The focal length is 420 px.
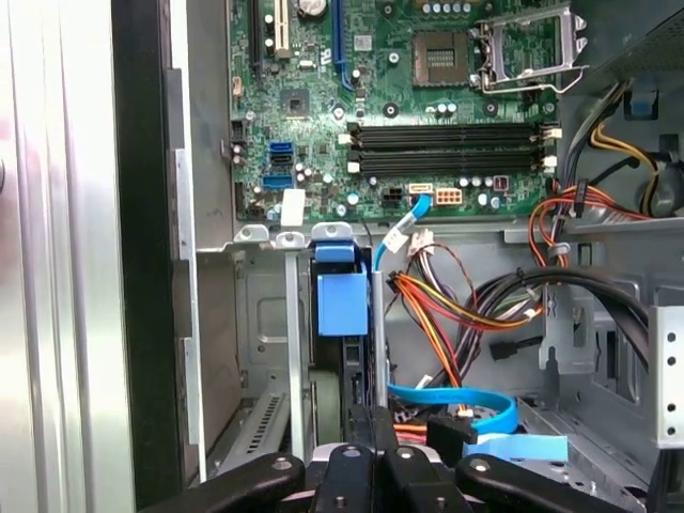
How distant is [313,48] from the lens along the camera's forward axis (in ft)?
1.035

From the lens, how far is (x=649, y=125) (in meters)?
0.327

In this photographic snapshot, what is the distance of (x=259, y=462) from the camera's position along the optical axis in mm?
105

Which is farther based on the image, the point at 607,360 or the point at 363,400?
the point at 607,360

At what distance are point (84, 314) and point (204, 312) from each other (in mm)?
154

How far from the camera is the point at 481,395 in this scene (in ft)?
0.675

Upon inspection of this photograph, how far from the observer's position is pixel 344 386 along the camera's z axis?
0.188m

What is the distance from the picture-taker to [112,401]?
34.6 cm

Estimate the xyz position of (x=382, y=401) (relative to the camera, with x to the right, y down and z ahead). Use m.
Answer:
(0.018, 0.064, 0.193)

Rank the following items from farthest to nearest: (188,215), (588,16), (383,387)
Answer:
(588,16) → (383,387) → (188,215)

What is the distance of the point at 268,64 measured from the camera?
0.317 m

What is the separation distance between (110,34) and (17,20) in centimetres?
25.8

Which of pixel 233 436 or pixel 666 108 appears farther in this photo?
pixel 666 108

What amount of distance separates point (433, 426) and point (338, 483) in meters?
0.054

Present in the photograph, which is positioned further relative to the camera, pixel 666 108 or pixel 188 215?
pixel 666 108

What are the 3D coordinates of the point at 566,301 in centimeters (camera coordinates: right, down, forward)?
(15.1, 2.7, 28.2)

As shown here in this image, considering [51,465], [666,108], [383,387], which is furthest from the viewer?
[51,465]

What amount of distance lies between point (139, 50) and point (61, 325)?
27.1cm

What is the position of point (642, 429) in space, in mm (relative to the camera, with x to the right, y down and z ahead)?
(171, 95, 238)

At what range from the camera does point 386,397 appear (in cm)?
19.5

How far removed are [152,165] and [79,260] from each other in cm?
22.7

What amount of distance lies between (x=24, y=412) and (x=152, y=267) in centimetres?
28.6

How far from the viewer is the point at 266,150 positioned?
319 millimetres
